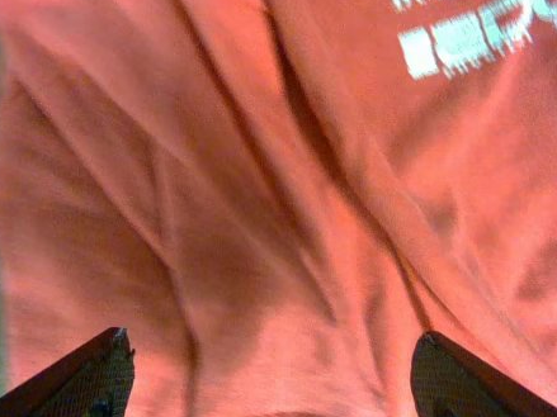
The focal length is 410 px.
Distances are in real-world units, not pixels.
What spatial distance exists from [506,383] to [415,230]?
0.067 metres

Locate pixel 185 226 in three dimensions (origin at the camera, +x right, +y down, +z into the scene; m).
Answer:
(-0.029, 0.005, 0.127)

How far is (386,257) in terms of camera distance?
142mm

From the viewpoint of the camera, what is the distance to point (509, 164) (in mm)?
152

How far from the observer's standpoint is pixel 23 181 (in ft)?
0.384

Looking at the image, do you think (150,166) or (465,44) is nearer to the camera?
(150,166)

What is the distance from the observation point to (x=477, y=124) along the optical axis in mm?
149

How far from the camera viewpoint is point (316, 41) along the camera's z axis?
0.130 metres

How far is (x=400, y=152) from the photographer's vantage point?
0.143 meters

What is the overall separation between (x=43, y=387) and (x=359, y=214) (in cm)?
10.2

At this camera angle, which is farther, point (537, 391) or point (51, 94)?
point (537, 391)

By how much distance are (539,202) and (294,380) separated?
0.112 meters

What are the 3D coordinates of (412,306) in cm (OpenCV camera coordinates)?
(4.6, 3.4, 14.3)

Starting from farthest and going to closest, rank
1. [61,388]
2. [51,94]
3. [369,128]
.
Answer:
[369,128], [51,94], [61,388]

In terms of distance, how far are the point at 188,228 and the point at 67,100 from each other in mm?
52

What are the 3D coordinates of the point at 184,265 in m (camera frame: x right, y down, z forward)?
(-0.029, 0.018, 0.127)

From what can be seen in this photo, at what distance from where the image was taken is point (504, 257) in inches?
5.98

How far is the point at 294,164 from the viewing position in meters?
0.133

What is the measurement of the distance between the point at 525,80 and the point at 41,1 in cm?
16.6

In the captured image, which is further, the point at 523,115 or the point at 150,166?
the point at 523,115

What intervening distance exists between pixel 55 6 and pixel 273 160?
3.11 inches

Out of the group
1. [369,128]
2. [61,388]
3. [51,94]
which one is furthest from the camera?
[369,128]

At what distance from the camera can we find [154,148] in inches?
4.92
